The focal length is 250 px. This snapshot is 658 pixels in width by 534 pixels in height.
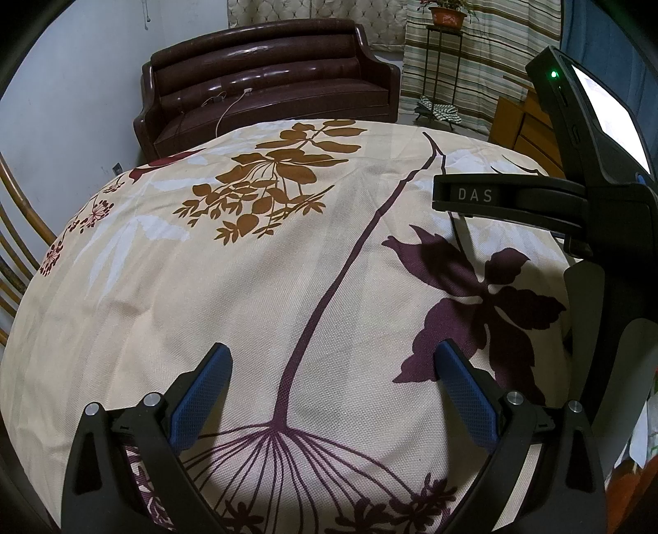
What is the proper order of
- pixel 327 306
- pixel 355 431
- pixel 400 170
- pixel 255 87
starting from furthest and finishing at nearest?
pixel 255 87, pixel 400 170, pixel 327 306, pixel 355 431

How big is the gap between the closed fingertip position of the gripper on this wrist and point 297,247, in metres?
0.058

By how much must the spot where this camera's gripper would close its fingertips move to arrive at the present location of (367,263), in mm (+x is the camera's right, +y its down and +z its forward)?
(19, -42, 9)

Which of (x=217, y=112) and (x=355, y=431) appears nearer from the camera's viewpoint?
(x=355, y=431)

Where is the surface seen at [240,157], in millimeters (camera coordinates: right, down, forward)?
(-99, -128, 236)

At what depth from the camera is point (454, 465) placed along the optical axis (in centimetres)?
7.5

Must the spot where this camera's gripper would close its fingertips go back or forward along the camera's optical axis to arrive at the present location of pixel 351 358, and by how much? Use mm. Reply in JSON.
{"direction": "back", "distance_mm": 23}

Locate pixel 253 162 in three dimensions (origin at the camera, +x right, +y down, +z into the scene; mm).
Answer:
(-75, -109, 215)

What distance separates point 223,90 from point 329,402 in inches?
81.70

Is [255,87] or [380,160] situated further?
[255,87]

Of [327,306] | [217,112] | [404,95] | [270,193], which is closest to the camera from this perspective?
[327,306]

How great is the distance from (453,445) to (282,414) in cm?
7.5

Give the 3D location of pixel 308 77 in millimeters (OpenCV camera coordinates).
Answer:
(-191, -1573, 1537)

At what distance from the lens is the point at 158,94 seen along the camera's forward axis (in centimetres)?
118.9

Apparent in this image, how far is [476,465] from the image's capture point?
0.240 ft

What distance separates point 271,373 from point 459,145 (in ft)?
1.163

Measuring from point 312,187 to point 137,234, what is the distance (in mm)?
153

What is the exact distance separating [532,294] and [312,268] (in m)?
0.141

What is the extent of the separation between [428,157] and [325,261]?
7.82 inches

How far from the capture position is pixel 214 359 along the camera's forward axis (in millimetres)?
90

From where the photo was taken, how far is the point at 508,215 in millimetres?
89

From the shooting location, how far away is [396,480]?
0.243ft

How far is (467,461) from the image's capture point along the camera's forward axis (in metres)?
0.075

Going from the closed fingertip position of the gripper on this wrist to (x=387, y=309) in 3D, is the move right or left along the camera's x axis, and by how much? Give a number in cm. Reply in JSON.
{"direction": "right", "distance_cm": 2.7}

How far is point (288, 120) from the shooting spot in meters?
0.346

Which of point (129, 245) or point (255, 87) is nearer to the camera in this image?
point (129, 245)

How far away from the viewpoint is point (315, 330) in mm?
116
